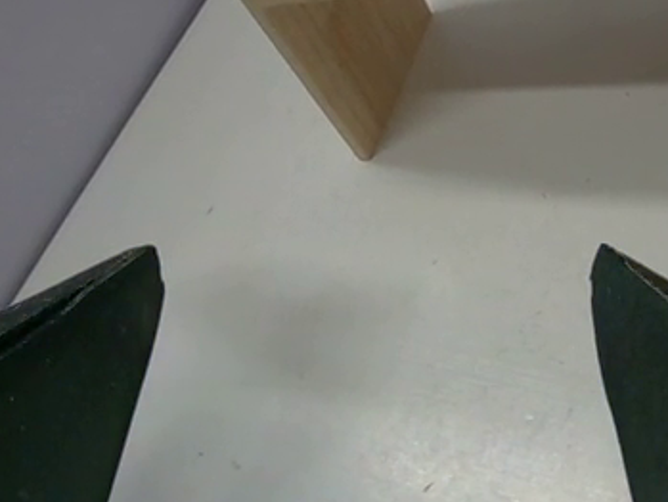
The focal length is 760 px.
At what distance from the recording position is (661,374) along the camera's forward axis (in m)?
0.107

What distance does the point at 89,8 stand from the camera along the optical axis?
920mm

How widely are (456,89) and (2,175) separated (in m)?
0.510

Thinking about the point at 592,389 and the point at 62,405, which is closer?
the point at 62,405

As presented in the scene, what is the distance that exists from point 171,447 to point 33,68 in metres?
0.479

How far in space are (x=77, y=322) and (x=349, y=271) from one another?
1.784 ft

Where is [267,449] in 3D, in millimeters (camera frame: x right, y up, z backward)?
(-50, -152, -606)

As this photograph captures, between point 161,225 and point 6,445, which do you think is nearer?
point 6,445

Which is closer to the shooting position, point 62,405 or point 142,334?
point 62,405

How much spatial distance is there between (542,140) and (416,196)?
0.121 meters

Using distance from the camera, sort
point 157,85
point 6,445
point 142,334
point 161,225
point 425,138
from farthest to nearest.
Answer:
point 157,85, point 161,225, point 425,138, point 142,334, point 6,445

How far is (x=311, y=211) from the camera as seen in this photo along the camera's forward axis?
28.36 inches

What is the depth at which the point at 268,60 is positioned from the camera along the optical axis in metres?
0.889

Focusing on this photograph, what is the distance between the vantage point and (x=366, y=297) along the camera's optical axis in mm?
636

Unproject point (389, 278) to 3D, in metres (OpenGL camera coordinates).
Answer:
(0.047, -0.022, -0.633)

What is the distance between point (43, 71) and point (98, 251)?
8.88 inches

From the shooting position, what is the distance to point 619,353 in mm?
129

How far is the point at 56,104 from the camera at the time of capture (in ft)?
2.957

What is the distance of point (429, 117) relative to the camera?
0.710m

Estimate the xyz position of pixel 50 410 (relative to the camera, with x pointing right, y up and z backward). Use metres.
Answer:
(-0.039, -0.022, -0.111)

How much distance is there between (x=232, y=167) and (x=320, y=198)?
0.445 ft

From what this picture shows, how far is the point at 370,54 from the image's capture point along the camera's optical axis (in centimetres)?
70.2

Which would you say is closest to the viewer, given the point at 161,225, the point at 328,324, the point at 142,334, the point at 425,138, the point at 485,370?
the point at 142,334
